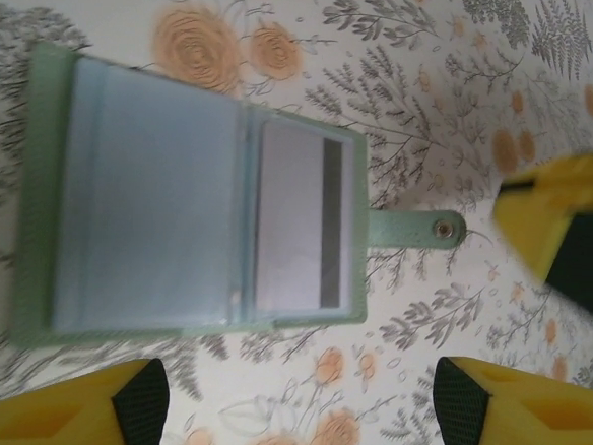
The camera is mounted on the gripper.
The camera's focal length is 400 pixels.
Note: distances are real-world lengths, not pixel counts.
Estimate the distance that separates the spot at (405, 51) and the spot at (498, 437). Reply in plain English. A straight line from the spot at (405, 51) to the spot at (498, 437) would be 9.7 inches long.
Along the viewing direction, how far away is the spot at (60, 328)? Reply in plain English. The picture puts the spot at (60, 328) at a depth of 5.2 inches.
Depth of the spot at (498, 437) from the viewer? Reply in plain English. From the viewpoint of this photo, the spot at (498, 437) is 2.6 inches away.
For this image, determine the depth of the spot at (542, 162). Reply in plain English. The distance from the camera to the spot at (542, 162) comes out to 14.3 inches.
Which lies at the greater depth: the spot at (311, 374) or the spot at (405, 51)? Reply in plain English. Measured from the camera, the farther of the spot at (311, 374) and the spot at (405, 51) is the spot at (405, 51).
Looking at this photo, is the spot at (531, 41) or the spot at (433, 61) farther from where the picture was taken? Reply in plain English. Of the spot at (531, 41) and the spot at (433, 61), the one with the larger depth is the spot at (531, 41).
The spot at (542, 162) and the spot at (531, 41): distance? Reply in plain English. The 3D distance between the spot at (542, 162) and the spot at (531, 41) comes to 4.5 inches.
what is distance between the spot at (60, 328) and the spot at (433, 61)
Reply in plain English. Taking depth into account, the spot at (60, 328) and the spot at (433, 61) are 10.7 inches apart.
